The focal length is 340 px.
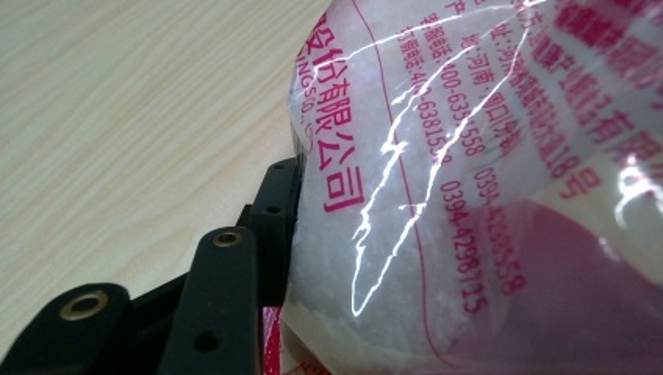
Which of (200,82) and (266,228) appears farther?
(200,82)

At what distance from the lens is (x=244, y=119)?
0.574 ft

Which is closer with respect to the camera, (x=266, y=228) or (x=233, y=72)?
(x=266, y=228)

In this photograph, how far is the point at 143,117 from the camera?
7.31 inches

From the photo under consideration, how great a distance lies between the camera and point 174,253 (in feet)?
0.472

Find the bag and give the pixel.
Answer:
(469,171)

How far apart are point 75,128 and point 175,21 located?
9.5cm

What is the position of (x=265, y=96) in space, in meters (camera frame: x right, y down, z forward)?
(-0.035, -0.049, 0.181)

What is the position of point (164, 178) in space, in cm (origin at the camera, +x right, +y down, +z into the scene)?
(-8.0, -0.4, 16.3)

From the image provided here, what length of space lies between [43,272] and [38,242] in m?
0.017

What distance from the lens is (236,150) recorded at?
0.166m

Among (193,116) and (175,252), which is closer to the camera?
(175,252)

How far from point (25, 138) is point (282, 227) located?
199 millimetres

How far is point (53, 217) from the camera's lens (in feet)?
0.529

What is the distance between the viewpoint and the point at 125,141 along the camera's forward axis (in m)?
0.179

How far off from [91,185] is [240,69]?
9.8 cm

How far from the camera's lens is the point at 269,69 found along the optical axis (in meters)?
0.190

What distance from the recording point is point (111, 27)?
23.3cm
